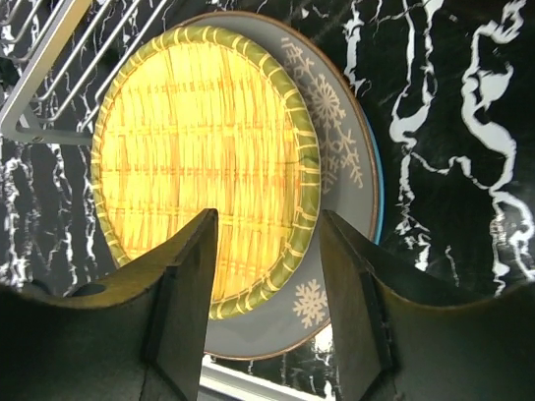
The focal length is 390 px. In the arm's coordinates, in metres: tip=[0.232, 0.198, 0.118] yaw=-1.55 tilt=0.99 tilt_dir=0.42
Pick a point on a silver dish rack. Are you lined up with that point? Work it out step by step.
Silver dish rack: pixel (20, 82)
Spot straight below the gripper: (320, 208)
Offset right in the image ≈ -0.190 m
Offset up in the image ≈ 0.078 m
Image right, in the arm's axes = (cos(yaw), sin(yaw)) = (cos(-1.55), sin(-1.55)) = (0.021, -1.000)
Image up, in the arm's axes = (-sin(yaw), cos(yaw)) = (1.000, 0.021)
Move = offset right × image right + offset up × image up = -0.190 × (0.021, -1.000) + 0.078 × (1.000, 0.021) = (0.074, 0.192) m
Goal = tip + move = (0.232, 0.198) + (0.074, 0.192) = (0.306, 0.390) m
Length of the move = √(0.074² + 0.192²) = 0.206 m
Lined up (within 0.02 m)? 0.206 ≥ 0.02, so no
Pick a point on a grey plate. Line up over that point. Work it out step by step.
Grey plate: pixel (278, 326)
Spot straight below the gripper: (320, 208)
Offset right in the image ≈ -0.033 m
Offset up in the image ≈ -0.071 m
Image right, in the arm's axes = (cos(yaw), sin(yaw)) = (cos(-1.55), sin(-1.55)) = (0.021, -1.000)
Image up, in the arm's axes = (-sin(yaw), cos(yaw)) = (1.000, 0.021)
Move = offset right × image right + offset up × image up = -0.033 × (0.021, -1.000) + (-0.071) × (1.000, 0.021) = (-0.072, 0.032) m
Goal = tip + move = (0.232, 0.198) + (-0.072, 0.032) = (0.160, 0.230) m
Length of the move = √((-0.072)² + 0.032²) = 0.079 m
Already lined up (within 0.02 m)? 0.079 ≥ 0.02, so no
